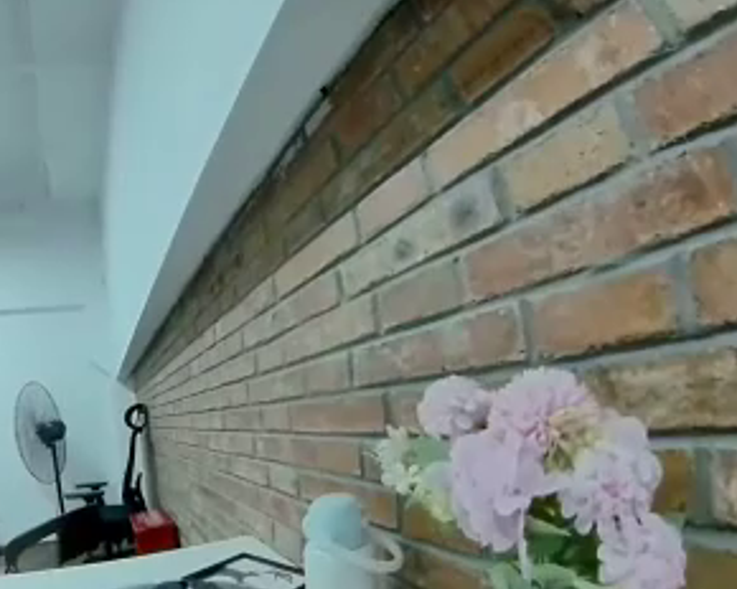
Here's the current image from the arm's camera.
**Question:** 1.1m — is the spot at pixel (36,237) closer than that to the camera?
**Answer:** No.

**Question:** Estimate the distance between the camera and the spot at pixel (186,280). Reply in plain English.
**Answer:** Roughly 1.02m.

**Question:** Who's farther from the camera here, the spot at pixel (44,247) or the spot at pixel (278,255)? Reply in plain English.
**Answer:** The spot at pixel (44,247), I'd say.

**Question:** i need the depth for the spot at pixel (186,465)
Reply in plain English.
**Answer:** I'd say 1.24m.

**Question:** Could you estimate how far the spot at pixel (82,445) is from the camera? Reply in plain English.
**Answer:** The depth is 2.22m.

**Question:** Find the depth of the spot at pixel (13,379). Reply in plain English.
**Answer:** It's 2.06m away.

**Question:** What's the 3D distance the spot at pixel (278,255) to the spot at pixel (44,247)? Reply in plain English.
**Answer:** I'd say 3.16m.

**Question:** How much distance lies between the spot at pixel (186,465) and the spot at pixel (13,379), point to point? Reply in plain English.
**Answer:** Around 2.19m, point to point.

